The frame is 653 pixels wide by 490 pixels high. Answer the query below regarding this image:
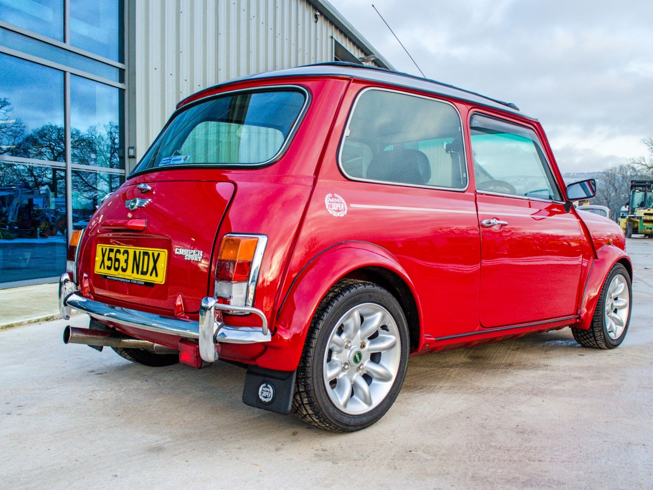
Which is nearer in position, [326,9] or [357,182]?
[357,182]

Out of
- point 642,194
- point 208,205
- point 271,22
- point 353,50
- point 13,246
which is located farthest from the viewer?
point 642,194

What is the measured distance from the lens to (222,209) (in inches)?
102

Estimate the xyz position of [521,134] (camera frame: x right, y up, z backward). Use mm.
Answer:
(1412, 798, -4041)

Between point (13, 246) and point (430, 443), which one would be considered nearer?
point (430, 443)

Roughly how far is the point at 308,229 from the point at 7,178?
658cm

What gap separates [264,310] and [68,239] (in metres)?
7.23

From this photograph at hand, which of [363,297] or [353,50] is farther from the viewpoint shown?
[353,50]

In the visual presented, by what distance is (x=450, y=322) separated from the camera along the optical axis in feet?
10.5

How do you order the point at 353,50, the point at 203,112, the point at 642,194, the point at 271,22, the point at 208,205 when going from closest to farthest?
the point at 208,205 < the point at 203,112 < the point at 271,22 < the point at 353,50 < the point at 642,194

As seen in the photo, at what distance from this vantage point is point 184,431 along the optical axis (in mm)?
2793

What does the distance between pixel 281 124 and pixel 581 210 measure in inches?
121

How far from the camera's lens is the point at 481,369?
13.0ft

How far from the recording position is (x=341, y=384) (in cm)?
269

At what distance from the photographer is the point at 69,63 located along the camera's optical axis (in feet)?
27.7

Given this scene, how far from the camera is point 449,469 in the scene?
2.39 meters

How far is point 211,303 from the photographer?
2.35 m

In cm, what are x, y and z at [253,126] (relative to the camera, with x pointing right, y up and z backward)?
(-38, 62, -296)

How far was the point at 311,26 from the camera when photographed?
14.0m

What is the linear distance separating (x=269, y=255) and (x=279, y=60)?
36.8ft

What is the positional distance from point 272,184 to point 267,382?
90 cm

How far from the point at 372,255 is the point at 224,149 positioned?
949 mm

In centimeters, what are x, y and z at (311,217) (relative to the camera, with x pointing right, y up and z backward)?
(-7, 13, -258)
